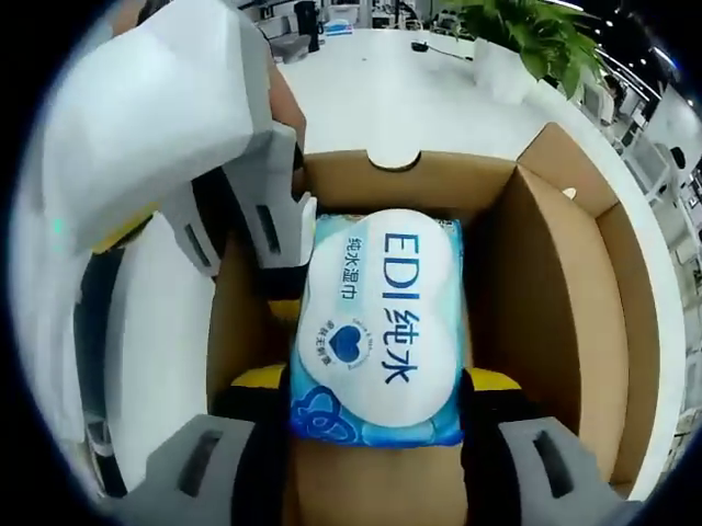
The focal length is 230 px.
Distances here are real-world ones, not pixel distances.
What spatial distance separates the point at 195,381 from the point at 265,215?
17.0 cm

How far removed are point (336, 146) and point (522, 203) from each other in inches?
8.39

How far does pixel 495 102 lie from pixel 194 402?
634 mm

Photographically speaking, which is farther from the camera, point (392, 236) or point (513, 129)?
point (513, 129)

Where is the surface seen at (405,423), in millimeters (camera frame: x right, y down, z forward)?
(17, 68, 84)

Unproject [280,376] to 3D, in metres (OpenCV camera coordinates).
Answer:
(-0.037, 0.047, 0.088)

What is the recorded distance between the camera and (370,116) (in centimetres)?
27.2

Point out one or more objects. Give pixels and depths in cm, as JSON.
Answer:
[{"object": "blue-white soft wipes pack", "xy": [378, 329], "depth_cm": 9.8}, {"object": "open brown cardboard shoe box", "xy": [559, 296], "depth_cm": 7.9}]

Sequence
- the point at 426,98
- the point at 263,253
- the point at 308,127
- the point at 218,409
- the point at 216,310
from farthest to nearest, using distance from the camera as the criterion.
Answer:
1. the point at 426,98
2. the point at 308,127
3. the point at 263,253
4. the point at 216,310
5. the point at 218,409

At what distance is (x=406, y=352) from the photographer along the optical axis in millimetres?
93

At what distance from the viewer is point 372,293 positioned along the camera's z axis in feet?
0.343

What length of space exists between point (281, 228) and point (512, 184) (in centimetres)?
12.9

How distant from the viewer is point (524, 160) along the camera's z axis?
0.104 m

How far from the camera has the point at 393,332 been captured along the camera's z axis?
0.097m

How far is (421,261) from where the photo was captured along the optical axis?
0.362 ft

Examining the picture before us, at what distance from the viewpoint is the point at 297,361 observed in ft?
0.333

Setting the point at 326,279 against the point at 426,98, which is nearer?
the point at 326,279

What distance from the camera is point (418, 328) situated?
3.84 inches
